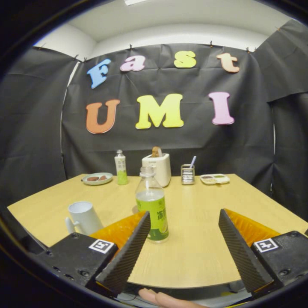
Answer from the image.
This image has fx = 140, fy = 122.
Along the viewing direction, how far away is the point at x=278, y=172 in centimeters? No need to be exact.
67 cm

Along the viewing direction, how far away is the point at x=300, y=163 in centimeters? No need to be exact.
45 cm

Along the viewing direction, how far away is the point at x=136, y=59 in centimeters? No need to be exact.
97 cm

